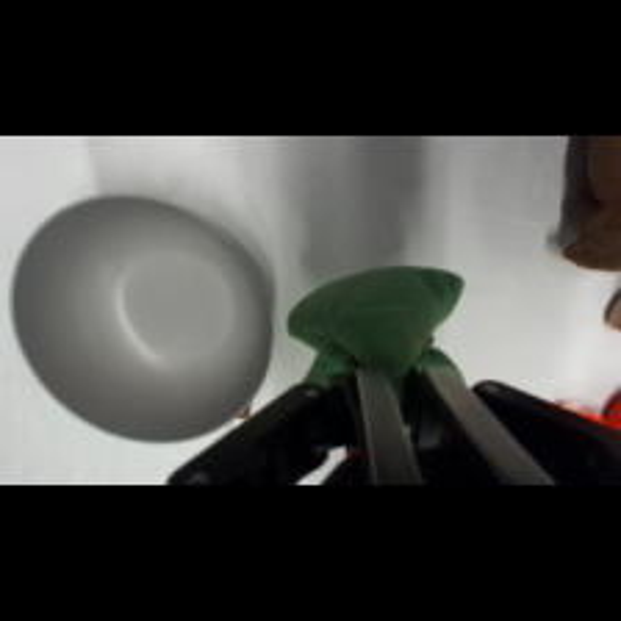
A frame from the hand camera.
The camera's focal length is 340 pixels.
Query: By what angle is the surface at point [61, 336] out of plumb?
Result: 23°.
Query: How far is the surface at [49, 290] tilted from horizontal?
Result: 67°.
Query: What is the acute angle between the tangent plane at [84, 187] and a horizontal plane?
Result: 0°.
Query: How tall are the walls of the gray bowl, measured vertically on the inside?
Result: 58 millimetres.
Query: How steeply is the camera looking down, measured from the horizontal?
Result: 75°.
